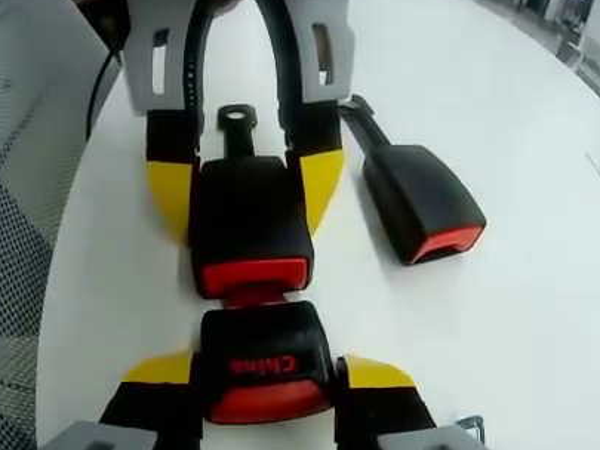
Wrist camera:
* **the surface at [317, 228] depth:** 17.8 cm
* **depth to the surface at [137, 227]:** 16.0 cm
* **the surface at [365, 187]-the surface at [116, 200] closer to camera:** The surface at [116, 200]
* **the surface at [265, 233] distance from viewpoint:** 13.4 cm
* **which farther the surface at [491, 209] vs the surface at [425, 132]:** The surface at [425, 132]
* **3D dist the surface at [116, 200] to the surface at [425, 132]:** 25.3 cm
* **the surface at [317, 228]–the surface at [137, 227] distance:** 10.3 cm
